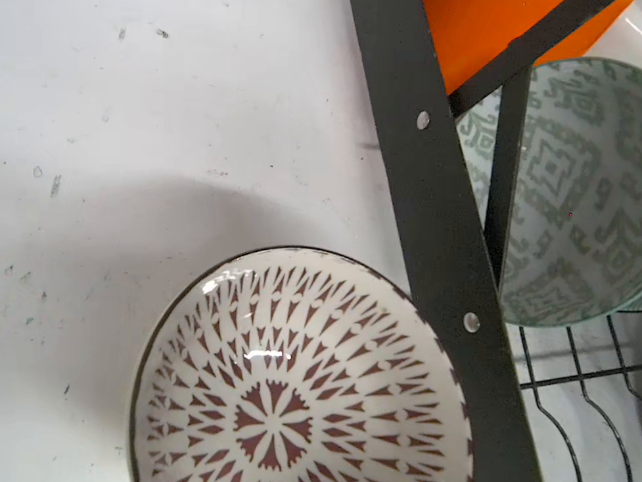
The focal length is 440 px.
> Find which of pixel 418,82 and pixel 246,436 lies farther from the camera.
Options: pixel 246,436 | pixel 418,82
pixel 418,82
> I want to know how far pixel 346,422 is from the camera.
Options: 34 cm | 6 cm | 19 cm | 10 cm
19 cm
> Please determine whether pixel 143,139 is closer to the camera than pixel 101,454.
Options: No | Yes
No
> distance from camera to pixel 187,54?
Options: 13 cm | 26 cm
26 cm
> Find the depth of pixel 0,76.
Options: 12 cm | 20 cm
20 cm
